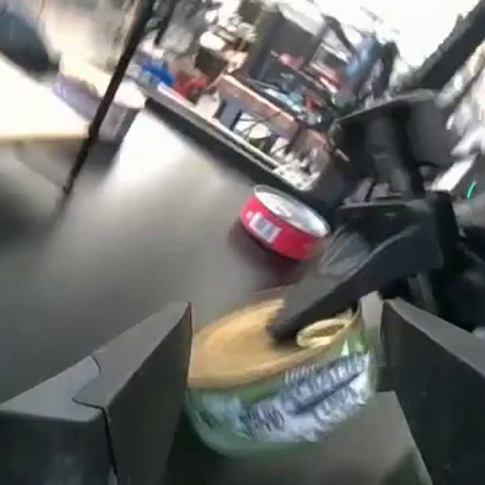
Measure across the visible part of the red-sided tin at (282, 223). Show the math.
True span ≈ 8.1 cm
Endpoints: (246, 200), (316, 245)
Apparent span = √((316 − 246)² + (245 − 200)²) = 83 px
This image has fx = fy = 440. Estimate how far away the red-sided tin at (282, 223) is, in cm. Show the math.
Distance from the camera = focal length × true span / apparent span = 440 × 8.1 / 83 = 42.9 cm
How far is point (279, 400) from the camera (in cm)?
15.1
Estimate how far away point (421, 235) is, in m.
0.18
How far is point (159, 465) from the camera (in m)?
0.08
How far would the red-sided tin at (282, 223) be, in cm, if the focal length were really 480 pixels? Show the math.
Distance from the camera = focal length × true span / apparent span = 480 × 8.1 / 83 = 46.8 cm
